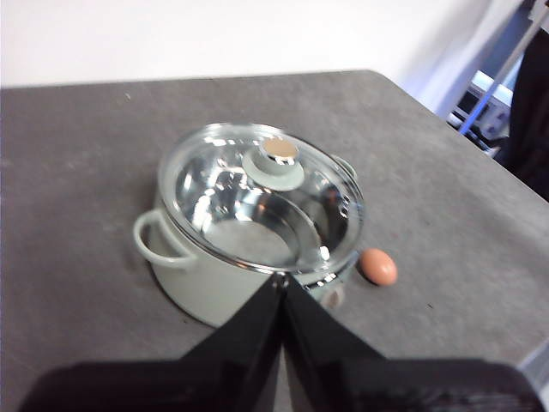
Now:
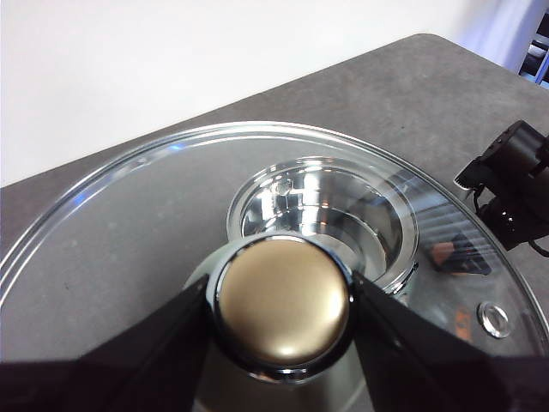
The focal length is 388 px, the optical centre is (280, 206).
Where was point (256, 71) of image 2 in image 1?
[211, 53]
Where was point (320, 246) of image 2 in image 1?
moved
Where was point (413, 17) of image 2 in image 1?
[366, 51]
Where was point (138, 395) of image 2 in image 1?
on the gripper
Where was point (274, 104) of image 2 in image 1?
[224, 91]
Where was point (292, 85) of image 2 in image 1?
[244, 79]
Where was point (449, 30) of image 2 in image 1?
[393, 75]
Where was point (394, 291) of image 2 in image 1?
[329, 278]
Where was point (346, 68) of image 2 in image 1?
[299, 79]
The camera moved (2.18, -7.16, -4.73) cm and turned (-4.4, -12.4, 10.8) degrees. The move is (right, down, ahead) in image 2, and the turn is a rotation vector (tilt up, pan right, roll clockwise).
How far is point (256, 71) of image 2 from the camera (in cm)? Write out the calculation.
Same point in image 1: (211, 53)
Lens distortion: small
With the camera's turn undone = (211, 53) rotated by (4.4, 12.4, -10.8) degrees = (264, 30)
Shift in y = 30 - 71 = -41 px
Pixels from centre = 30 - 206 = -176 px
Depth = (focal length * move down - pixels from centre * move ahead) / shift = (388 * (-7.16) - (-176) * (-4.73)) / (-41) = (-2778.08 - 832.48) / (-41) = -3610.56 / (-41) = 88.1 cm
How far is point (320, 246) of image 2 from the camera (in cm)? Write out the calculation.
Same point in image 1: it moved, so can't triangulate
Depth: about 11.4 cm
